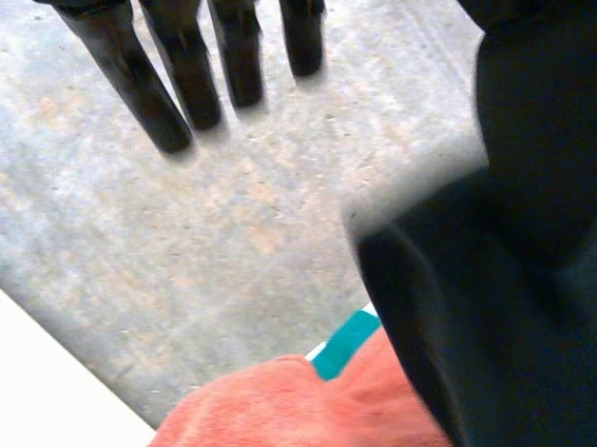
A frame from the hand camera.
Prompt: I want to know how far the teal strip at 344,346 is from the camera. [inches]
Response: 18.5 inches.

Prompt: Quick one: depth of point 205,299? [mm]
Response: 502 millimetres.

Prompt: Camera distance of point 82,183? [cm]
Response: 46.5 centimetres.

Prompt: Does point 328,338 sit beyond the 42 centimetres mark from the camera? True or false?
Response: True.

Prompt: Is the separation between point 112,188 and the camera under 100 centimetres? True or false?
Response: True.

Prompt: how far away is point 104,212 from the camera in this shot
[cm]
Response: 47.3 centimetres.

